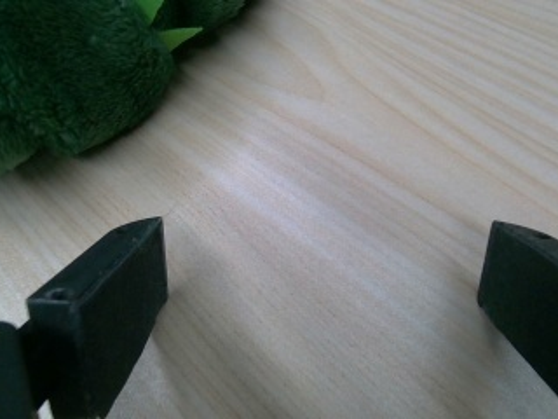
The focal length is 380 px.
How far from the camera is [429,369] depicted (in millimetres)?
92

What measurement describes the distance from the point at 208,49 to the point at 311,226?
8.5 cm

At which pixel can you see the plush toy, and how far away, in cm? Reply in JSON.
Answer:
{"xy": [21, 79], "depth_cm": 9.7}

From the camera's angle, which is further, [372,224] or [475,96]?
[475,96]

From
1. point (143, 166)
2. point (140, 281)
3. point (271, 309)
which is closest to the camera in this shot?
point (140, 281)

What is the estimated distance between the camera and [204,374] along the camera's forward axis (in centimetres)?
9.2

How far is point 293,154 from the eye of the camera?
0.123 m

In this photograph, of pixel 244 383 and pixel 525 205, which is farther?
pixel 525 205

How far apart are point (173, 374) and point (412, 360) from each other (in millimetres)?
59

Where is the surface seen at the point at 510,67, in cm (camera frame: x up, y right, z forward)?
(5.4, 8.7, 14.0)

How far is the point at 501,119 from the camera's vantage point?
5.05 inches

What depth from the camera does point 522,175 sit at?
11.8cm

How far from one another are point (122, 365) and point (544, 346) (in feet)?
0.253

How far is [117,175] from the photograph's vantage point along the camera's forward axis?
0.120 m

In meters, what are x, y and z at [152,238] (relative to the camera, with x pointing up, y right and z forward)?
(-0.006, -0.026, 0.078)

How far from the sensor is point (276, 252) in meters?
0.107

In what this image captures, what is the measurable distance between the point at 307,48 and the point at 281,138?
0.046m

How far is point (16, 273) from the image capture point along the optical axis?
0.105 metres
